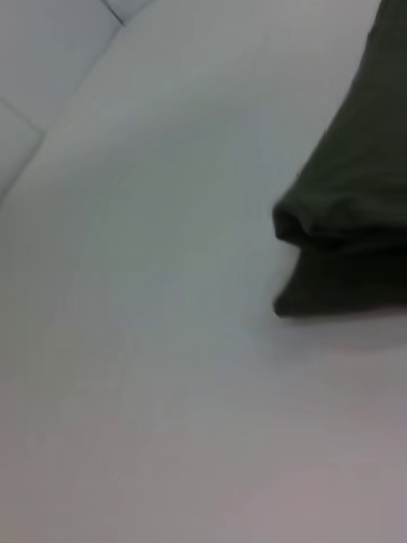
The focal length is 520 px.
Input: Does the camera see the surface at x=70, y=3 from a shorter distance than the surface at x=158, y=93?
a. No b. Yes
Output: a. No
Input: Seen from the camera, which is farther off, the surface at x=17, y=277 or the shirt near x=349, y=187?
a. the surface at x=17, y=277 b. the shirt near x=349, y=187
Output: a. the surface at x=17, y=277
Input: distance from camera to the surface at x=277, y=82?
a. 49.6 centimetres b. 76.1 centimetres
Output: a. 49.6 centimetres
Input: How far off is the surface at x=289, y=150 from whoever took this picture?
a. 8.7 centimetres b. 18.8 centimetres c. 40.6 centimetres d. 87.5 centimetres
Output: c. 40.6 centimetres
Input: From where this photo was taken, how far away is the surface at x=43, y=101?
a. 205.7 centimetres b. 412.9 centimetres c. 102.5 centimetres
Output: c. 102.5 centimetres
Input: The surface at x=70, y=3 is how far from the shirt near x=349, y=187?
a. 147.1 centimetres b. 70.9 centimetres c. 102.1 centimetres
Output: c. 102.1 centimetres
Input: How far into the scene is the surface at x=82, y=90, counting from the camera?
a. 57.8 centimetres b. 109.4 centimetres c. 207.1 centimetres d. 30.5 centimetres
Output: b. 109.4 centimetres
